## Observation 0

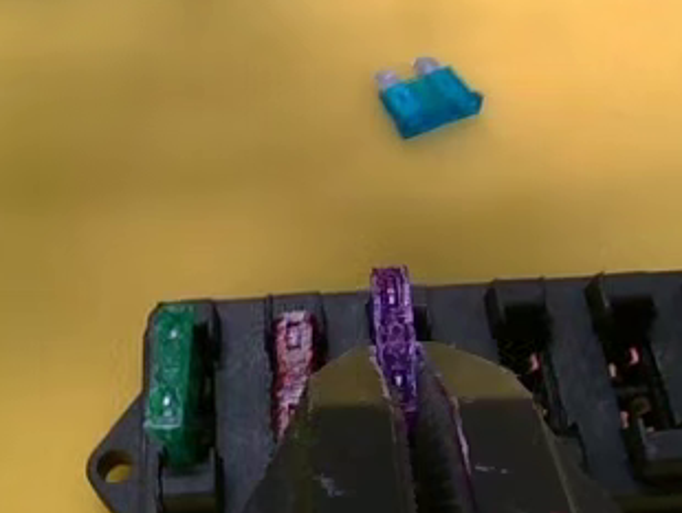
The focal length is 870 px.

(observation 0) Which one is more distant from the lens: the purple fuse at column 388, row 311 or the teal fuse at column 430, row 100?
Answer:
The teal fuse is further away.
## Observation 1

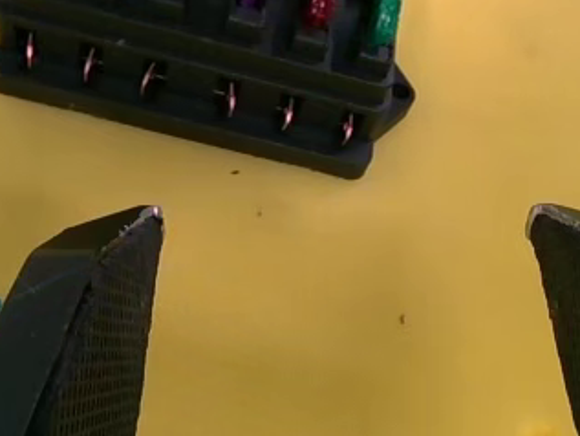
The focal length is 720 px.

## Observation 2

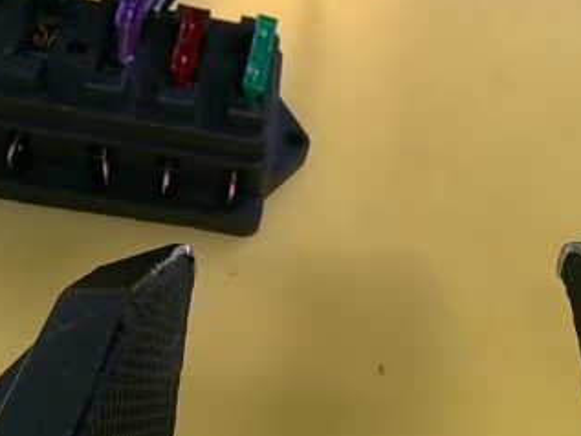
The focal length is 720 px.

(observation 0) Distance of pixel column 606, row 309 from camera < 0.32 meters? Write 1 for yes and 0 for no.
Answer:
1
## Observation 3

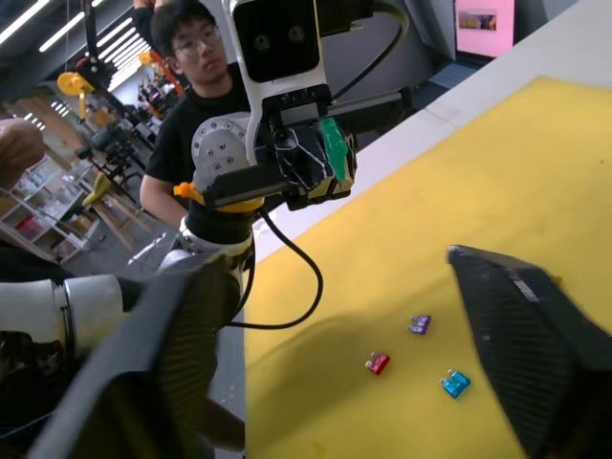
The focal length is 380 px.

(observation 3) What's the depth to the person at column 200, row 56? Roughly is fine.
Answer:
0.85 meters.
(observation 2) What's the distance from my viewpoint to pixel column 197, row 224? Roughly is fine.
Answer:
Approximately 0.18 meters.
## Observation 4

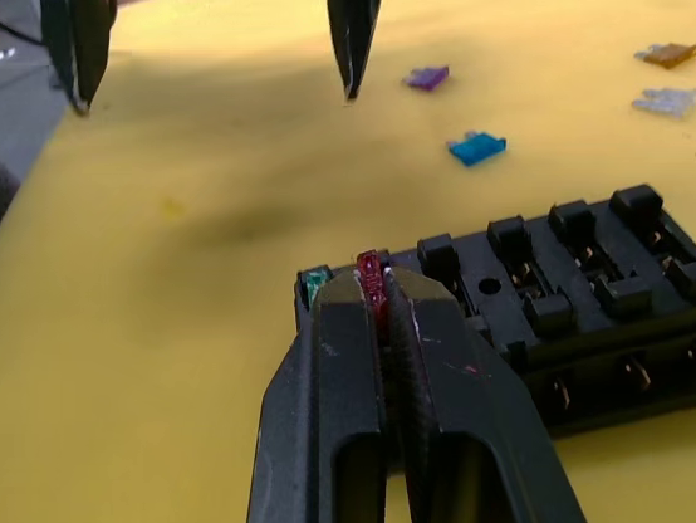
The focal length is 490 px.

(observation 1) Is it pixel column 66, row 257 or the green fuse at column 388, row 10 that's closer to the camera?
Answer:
Pixel column 66, row 257.
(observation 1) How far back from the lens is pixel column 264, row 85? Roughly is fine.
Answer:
Approximately 0.17 meters.
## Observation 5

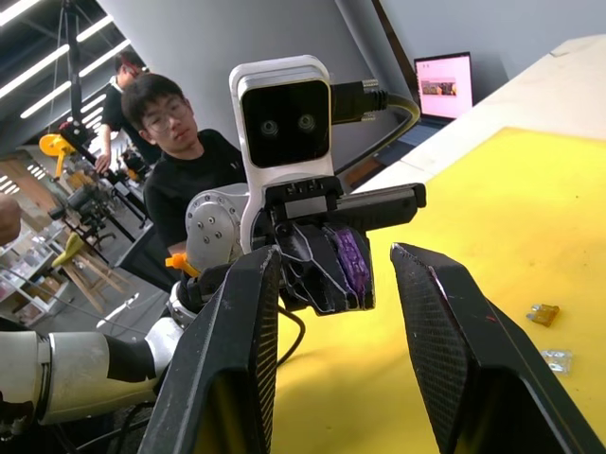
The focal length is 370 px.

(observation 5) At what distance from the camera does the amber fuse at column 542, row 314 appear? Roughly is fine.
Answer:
Its depth is about 0.30 meters.
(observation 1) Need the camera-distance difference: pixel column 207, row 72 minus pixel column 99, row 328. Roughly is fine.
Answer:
It's 0.10 meters deeper.
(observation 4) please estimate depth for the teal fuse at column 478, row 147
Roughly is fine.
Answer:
It's about 0.21 meters away.
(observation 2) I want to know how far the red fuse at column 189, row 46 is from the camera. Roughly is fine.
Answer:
Its depth is about 0.15 meters.
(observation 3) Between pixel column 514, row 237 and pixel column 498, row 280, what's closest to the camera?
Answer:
Pixel column 498, row 280.
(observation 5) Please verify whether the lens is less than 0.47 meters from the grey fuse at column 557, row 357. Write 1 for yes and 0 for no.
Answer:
1
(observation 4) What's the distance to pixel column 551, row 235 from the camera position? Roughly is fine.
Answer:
That's 0.14 meters.
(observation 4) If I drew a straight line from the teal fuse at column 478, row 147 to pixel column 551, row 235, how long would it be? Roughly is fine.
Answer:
0.09 meters
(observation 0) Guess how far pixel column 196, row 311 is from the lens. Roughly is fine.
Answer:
It's 0.13 meters away.
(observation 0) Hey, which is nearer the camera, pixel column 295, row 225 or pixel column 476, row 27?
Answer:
Pixel column 295, row 225 is closer.
